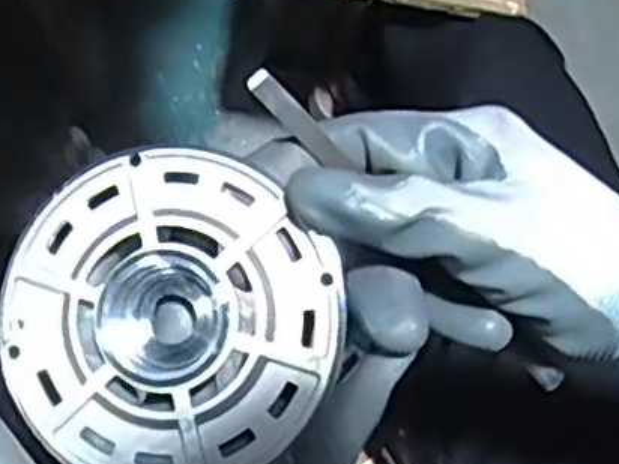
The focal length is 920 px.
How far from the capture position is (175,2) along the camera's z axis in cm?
118.3

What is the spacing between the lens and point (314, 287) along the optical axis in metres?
0.293

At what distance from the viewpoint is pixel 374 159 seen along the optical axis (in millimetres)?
298

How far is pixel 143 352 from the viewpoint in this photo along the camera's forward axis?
0.299 meters

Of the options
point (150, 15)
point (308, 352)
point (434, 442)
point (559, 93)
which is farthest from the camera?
point (150, 15)

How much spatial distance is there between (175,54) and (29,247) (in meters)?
0.907

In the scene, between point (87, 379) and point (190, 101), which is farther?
point (190, 101)

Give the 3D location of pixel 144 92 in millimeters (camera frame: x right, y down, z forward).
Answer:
(-206, -175, 1137)

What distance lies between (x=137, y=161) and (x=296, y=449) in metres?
0.108

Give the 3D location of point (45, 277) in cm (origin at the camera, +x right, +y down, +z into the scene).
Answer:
(-8.7, 1.5, 29.9)

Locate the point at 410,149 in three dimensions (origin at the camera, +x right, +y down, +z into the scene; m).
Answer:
(0.032, -0.026, 0.294)

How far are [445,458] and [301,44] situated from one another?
0.628m

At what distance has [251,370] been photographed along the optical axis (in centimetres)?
29.0

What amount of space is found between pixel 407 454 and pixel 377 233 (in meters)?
0.268

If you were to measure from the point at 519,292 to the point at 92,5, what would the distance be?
2.809 feet

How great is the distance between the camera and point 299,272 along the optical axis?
0.966 ft

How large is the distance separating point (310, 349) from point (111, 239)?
74 millimetres

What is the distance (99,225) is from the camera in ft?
0.987

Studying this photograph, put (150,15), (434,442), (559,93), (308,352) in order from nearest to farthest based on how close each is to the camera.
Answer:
(308,352)
(434,442)
(559,93)
(150,15)

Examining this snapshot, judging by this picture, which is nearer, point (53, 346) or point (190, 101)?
point (53, 346)

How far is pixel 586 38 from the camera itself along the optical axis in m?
1.331

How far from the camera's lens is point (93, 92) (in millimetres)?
1014

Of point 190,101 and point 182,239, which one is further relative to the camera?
point 190,101
